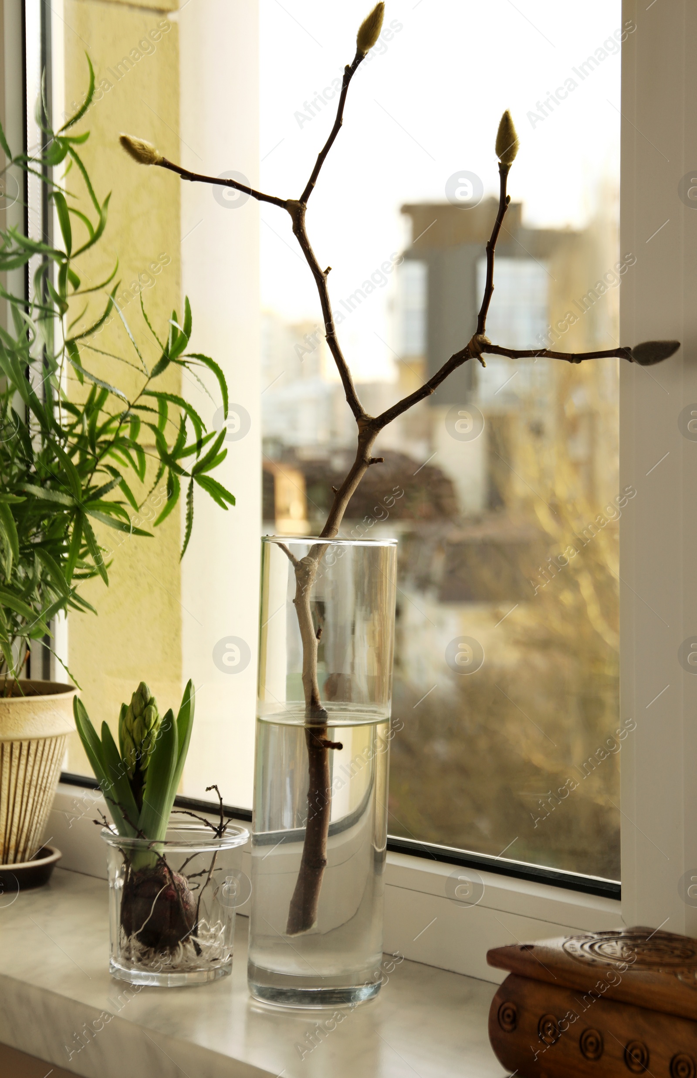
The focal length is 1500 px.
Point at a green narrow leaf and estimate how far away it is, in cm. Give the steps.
Location: (182, 738)
Endpoints: (168, 817), (190, 678)
Span in the image = sqrt((190 - 168)^2 + (817 - 678)^2) = 141 px
Actual span ≈ 9.5 cm
Depth = focal length * actual span / span in the image = 1500 * 9.5 / 141 = 101.1 cm
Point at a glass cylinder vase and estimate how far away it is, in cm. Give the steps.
Location: (322, 770)
Endpoints: (312, 1006), (332, 540)
Span in the image = sqrt((332 - 312)^2 + (1006 - 540)^2) = 466 px
Actual span ≈ 27.9 cm
Depth = focal length * actual span / span in the image = 1500 * 27.9 / 466 = 89.8 cm
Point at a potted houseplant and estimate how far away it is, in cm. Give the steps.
Location: (162, 852)
Endpoints: (138, 686), (187, 983)
Span in the image = sqrt((187 - 138)^2 + (983 - 686)^2) = 301 px
Actual span ≈ 19.6 cm
Depth = focal length * actual span / span in the image = 1500 * 19.6 / 301 = 97.7 cm
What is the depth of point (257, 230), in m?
1.23
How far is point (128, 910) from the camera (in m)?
0.96
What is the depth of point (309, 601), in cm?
89.4
